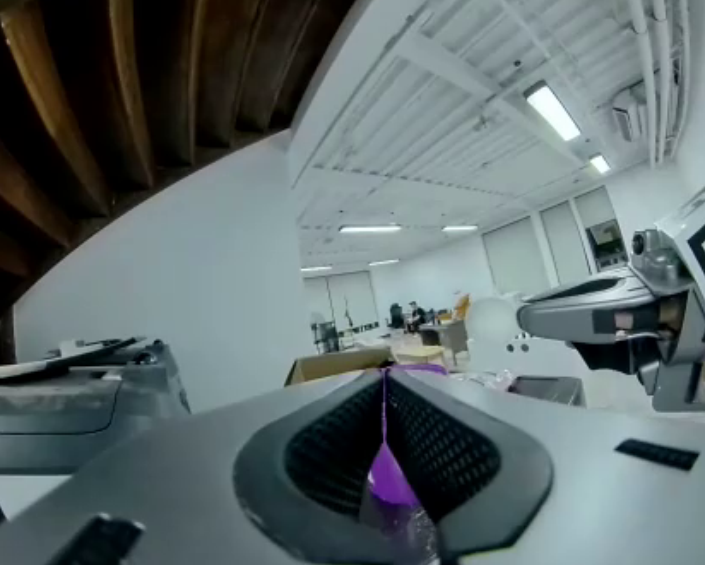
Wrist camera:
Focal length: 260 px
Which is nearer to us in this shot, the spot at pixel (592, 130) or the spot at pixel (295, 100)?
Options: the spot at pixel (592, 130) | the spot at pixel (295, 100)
the spot at pixel (295, 100)
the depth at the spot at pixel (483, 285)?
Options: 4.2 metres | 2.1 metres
4.2 metres
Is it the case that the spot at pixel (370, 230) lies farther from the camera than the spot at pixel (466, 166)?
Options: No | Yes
Yes
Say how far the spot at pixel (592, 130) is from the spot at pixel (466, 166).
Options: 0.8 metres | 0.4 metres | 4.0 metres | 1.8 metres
1.8 metres
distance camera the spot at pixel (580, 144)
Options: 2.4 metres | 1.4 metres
2.4 metres
